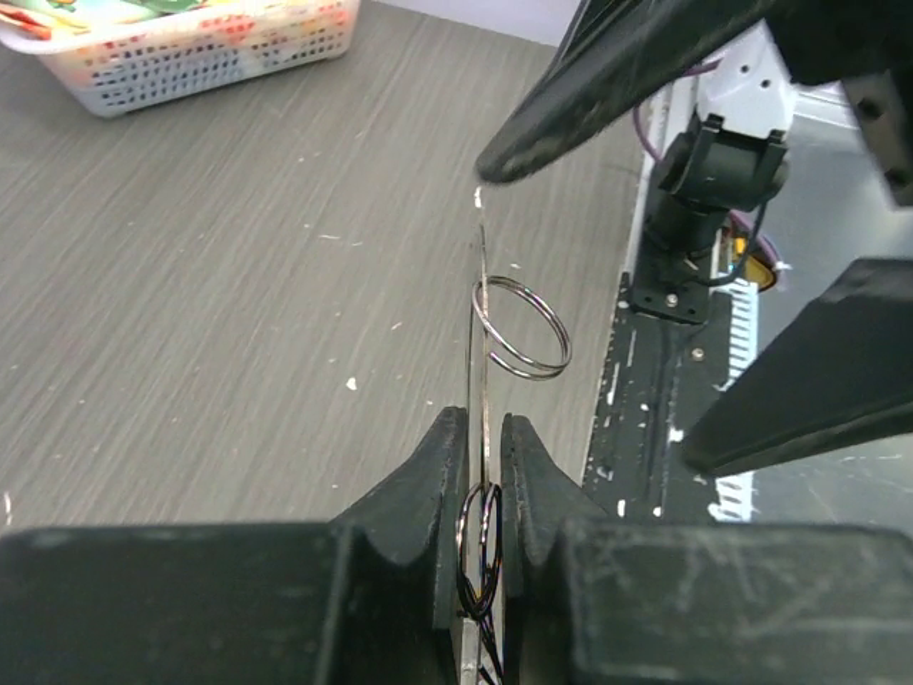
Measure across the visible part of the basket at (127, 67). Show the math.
Actual size ≈ 28.6 cm
Edge pixels: (51, 72), (349, 40)
Apparent size = sqrt((349 - 51)^2 + (72 - 40)^2) = 300 px
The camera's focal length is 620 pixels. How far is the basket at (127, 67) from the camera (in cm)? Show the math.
Depth = focal length * actual size / apparent size = 620 * 28.6 / 300 = 59.1 cm
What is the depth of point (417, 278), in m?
0.55
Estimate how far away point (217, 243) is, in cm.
54.3
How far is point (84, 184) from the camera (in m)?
0.56
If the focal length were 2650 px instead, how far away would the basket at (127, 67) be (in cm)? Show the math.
Depth = focal length * actual size / apparent size = 2650 * 28.6 / 300 = 252.6 cm
